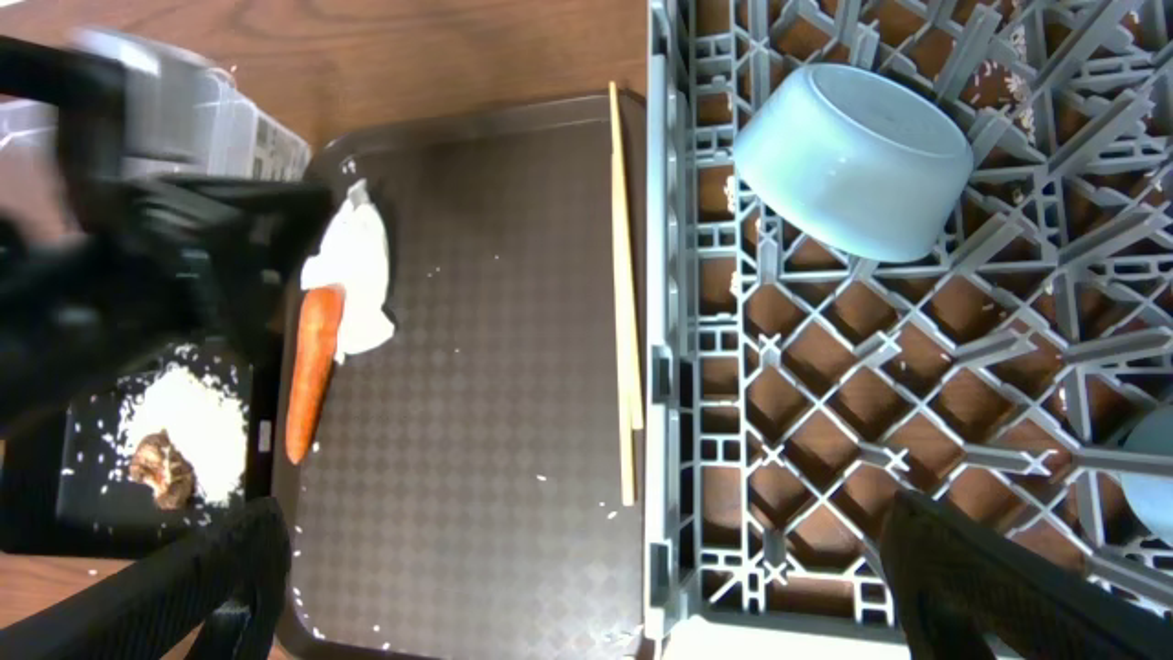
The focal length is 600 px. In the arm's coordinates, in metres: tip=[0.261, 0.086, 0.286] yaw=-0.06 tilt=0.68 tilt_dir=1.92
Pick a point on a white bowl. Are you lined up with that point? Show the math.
White bowl: at (853, 156)
Going straight down, the gripper lands at: (726, 470)
Gap right in the picture ≈ 0.070 m
Gap up in the picture ≈ 0.139 m
Picture right, in the arm's axes = (cos(yaw), sin(yaw)) = (cos(-0.06), sin(-0.06)) = (0.998, -0.060)
Picture up, in the arm's axes = (-sin(yaw), cos(yaw)) = (0.060, 0.998)
Move = gap right × picture right + gap up × picture up = 0.070 × (0.998, -0.060) + 0.139 × (0.060, 0.998) = (0.078, 0.135) m
Goal = tip + move = (0.261, 0.086) + (0.078, 0.135) = (0.339, 0.221) m
Distance to move = √(0.078² + 0.135²) = 0.156 m
Lined up (within 0.02 m)? 0.156 ≥ 0.02, so no
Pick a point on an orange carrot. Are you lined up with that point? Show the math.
Orange carrot: at (323, 301)
Going straight down, the gripper lands at: (726, 470)
Gap right in the picture ≈ -0.292 m
Gap up in the picture ≈ 0.120 m
Picture right, in the arm's axes = (cos(yaw), sin(yaw)) = (cos(-0.06), sin(-0.06)) = (0.998, -0.060)
Picture up, in the arm's axes = (-sin(yaw), cos(yaw)) = (0.060, 0.998)
Move = gap right × picture right + gap up × picture up = -0.292 × (0.998, -0.060) + 0.120 × (0.060, 0.998) = (-0.284, 0.137) m
Goal = tip + move = (0.261, 0.086) + (-0.284, 0.137) = (-0.023, 0.223) m
Distance to move = √((-0.284)² + 0.137²) = 0.315 m
Lined up (within 0.02 m)? 0.315 ≥ 0.02, so no
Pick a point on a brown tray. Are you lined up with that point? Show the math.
Brown tray: at (466, 532)
Going straight down, the gripper lands at: (726, 470)
Gap right in the picture ≈ -0.179 m
Gap up in the picture ≈ -0.047 m
Picture right, in the arm's axes = (cos(yaw), sin(yaw)) = (cos(-0.06), sin(-0.06)) = (0.998, -0.060)
Picture up, in the arm's axes = (-sin(yaw), cos(yaw)) = (0.060, 0.998)
Move = gap right × picture right + gap up × picture up = -0.179 × (0.998, -0.060) + (-0.047) × (0.060, 0.998) = (-0.181, -0.036) m
Goal = tip + move = (0.261, 0.086) + (-0.181, -0.036) = (0.080, 0.050) m
Distance to move = √((-0.181)² + (-0.036)²) = 0.185 m
Lined up (within 0.02 m)? 0.185 ≥ 0.02, so no
